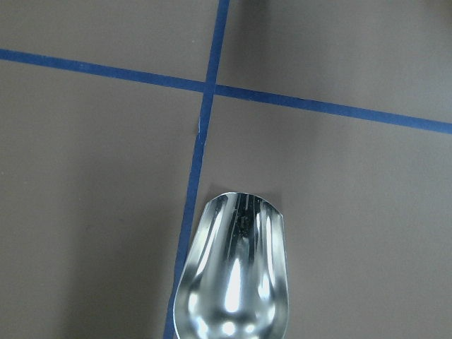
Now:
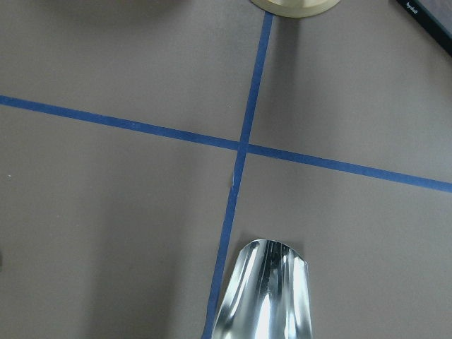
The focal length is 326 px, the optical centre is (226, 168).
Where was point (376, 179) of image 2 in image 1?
[364, 120]
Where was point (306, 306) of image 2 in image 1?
[282, 262]
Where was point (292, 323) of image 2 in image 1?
[266, 281]
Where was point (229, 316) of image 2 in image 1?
[196, 276]
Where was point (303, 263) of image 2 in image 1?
[279, 216]
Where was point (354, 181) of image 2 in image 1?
[338, 124]
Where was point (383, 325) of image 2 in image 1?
[370, 282]
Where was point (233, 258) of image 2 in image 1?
[201, 214]
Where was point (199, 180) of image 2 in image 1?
[160, 128]
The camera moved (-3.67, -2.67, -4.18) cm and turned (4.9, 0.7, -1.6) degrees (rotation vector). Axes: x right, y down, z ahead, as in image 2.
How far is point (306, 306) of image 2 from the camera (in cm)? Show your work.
Same point in image 1: (282, 262)
Lens distortion: small
Without the rotation = (282, 262) rotated by (-4.9, -0.7, 1.6) degrees = (276, 294)
Disparity in x = 276 − 306 = -30 px
Pixels from centre = 276 − 226 = 50 px
Depth = (focal length × move right − pixels from centre × move ahead) / disparity = (326 × (-3.67) − 50 × (-4.18)) / (-30) = (-1196.42 − (-209)) / (-30) = -987.42 / (-30) = 32.9 cm
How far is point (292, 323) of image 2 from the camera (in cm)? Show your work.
Same point in image 1: (266, 281)
Lens distortion: small
Without the rotation = (266, 281) rotated by (-4.9, -0.7, 1.6) degrees = (260, 314)
Disparity in x = 260 − 292 = -32 px
Pixels from centre = 260 − 226 = 34 px
Depth = (focal length × move right − pixels from centre × move ahead) / disparity = (326 × (-3.67) − 34 × (-4.18)) / (-32) = (-1196.42 − (-142.12)) / (-32) = -1054.3 / (-32) = 32.9 cm
